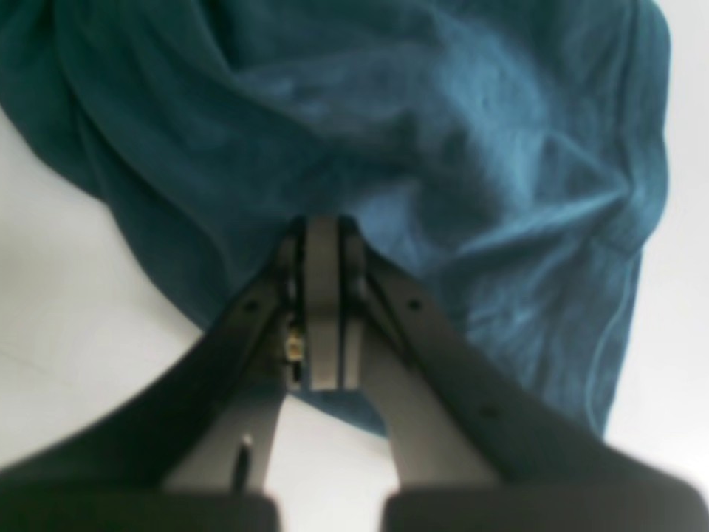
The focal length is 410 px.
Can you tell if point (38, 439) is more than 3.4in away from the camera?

Yep.

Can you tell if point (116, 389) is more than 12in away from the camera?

Nope.

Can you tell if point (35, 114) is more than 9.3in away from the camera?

Nope.

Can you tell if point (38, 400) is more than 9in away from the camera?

Nope.

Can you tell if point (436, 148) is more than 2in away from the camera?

Yep.

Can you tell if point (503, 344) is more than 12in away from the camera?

Nope.

